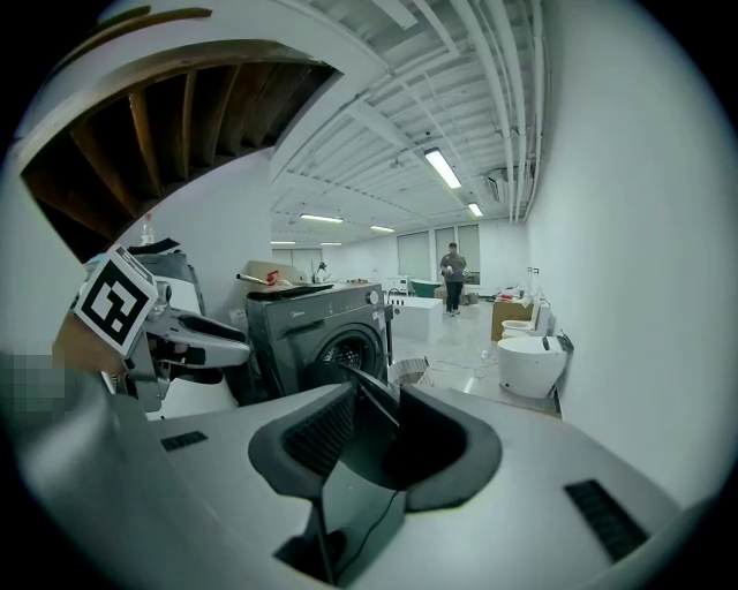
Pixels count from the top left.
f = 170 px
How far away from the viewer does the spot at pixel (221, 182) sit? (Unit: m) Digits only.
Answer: 1.643
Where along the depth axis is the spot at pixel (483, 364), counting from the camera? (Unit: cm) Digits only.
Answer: 226.5
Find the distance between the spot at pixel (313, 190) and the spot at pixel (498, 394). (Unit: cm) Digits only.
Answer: 541.3
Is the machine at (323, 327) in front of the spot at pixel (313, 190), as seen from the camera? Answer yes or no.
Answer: Yes.
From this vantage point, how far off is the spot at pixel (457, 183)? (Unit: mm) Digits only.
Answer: 2995
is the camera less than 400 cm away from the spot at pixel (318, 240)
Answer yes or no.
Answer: No.
